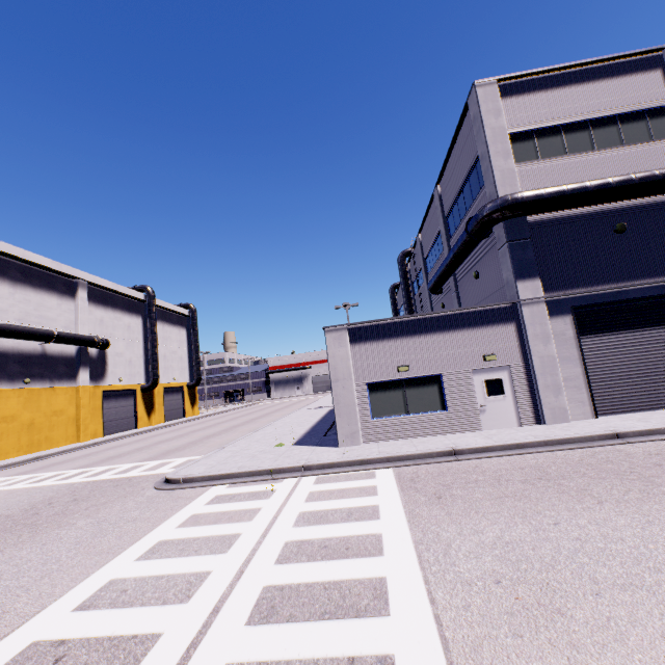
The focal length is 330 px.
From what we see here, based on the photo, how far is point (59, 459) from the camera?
2197cm

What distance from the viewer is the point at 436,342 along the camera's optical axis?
45.1 feet

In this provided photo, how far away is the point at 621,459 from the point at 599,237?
30.8ft

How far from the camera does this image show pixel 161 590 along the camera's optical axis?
17.4ft

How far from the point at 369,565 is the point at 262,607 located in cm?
170

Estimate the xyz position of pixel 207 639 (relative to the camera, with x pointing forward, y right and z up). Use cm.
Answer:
(412, -155, -380)

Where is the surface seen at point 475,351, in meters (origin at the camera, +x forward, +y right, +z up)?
(13.54, 5.82, -0.78)

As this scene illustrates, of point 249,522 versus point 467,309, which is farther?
point 467,309

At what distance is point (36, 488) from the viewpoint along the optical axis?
1396 cm

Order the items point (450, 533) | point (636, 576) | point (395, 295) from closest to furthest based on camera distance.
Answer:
1. point (636, 576)
2. point (450, 533)
3. point (395, 295)

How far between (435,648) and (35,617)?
19.1ft

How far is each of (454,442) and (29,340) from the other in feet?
101

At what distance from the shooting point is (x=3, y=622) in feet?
16.3

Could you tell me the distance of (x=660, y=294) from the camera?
1309 centimetres

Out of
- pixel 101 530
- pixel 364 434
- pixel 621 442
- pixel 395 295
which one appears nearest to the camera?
pixel 101 530

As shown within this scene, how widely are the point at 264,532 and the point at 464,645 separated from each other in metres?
4.53

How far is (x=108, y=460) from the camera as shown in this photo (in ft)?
62.3

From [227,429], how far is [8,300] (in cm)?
1910

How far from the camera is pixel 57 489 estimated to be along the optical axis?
1329cm

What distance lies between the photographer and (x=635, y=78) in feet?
47.1

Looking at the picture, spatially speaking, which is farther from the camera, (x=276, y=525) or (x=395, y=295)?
(x=395, y=295)

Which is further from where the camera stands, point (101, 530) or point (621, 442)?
point (621, 442)

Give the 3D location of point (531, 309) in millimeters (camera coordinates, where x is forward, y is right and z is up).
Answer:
(13336, 7981, 938)
